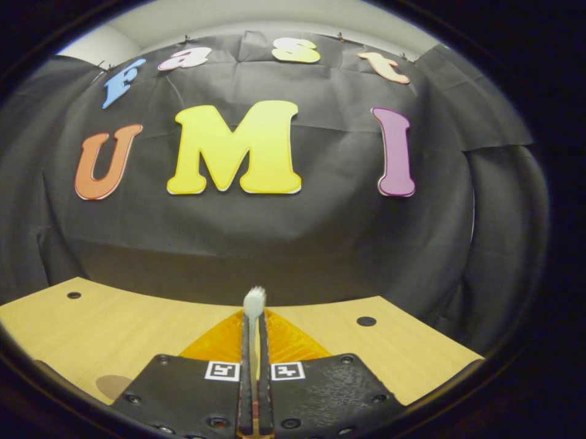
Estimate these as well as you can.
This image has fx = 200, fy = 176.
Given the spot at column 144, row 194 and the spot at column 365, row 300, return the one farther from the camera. The spot at column 365, row 300
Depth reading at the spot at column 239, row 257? About 48.0 centimeters
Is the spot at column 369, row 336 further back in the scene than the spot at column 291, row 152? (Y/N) N
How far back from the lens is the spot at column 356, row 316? About 46.7 centimeters
